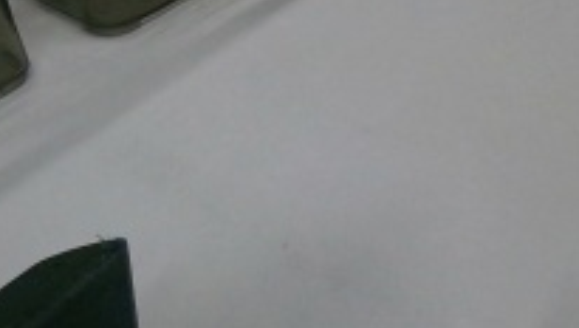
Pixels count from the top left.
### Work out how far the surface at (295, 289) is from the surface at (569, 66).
14.0 centimeters

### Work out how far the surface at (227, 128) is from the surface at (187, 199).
3.0 centimeters

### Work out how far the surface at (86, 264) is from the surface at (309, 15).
17.3 centimeters

